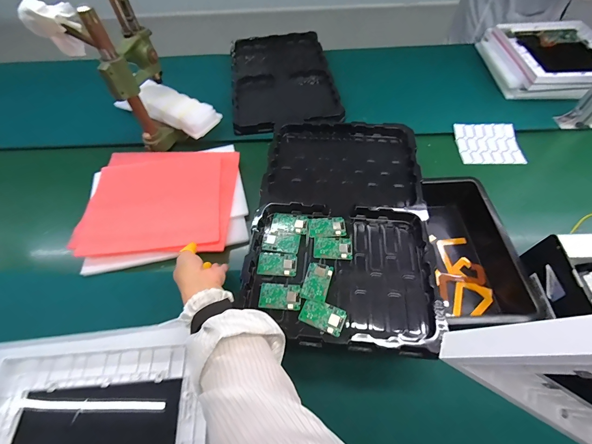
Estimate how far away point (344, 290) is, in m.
0.467
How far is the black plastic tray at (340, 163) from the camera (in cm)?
61.1
